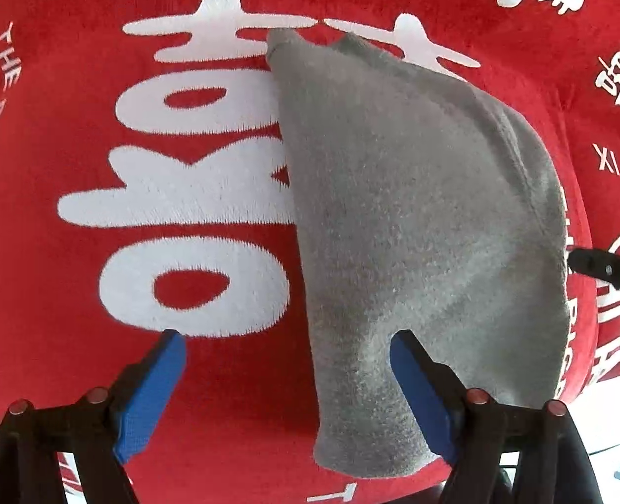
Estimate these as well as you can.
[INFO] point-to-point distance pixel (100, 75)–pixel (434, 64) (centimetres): 31.2
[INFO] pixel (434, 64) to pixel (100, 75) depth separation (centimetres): 6.6
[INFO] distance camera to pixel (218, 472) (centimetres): 16.3
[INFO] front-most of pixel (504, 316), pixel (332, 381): pixel (332, 381)
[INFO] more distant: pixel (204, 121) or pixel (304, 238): pixel (204, 121)
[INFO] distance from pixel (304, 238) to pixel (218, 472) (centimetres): 16.8
